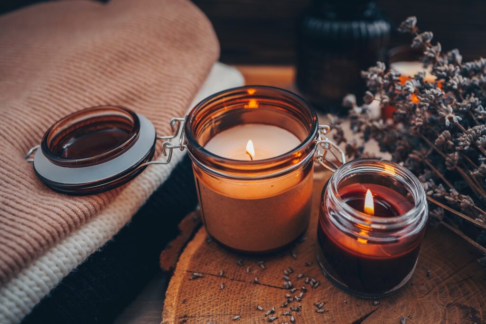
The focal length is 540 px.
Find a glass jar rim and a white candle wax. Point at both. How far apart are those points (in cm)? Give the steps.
Glass jar rim: at (255, 164), depth: about 31.5 cm
White candle wax: at (259, 138), depth: about 39.3 cm
Gap across the image: about 1.9 cm
Depth gap = 39.3 - 31.5 = 7.8 cm
Total distance = sqrt(gap across the image^2 + depth gap^2) = sqrt(1.9^2 + 7.8^2) = 8.0 cm
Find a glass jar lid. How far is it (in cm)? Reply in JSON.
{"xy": [95, 149], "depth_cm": 37.9}
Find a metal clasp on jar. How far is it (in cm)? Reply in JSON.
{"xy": [168, 144], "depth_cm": 35.4}
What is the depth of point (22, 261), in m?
0.320
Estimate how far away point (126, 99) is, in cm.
43.1
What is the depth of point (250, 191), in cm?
33.5
